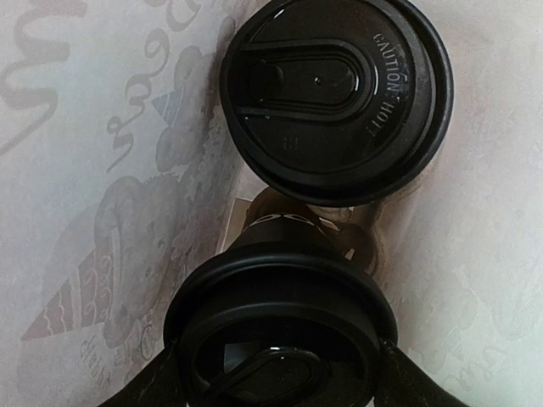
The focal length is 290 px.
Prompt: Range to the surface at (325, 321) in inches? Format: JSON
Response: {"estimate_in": 2.9}

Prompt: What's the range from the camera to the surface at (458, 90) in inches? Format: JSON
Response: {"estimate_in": 6.6}

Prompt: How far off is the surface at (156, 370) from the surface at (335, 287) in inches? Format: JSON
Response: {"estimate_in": 2.3}

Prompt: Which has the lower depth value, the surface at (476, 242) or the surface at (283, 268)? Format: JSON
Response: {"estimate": "surface at (283, 268)"}

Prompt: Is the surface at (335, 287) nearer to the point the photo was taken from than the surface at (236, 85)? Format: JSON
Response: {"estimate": true}

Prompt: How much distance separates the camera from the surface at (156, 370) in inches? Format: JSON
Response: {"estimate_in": 2.6}

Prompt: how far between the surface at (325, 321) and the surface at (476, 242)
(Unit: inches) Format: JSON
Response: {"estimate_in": 6.1}

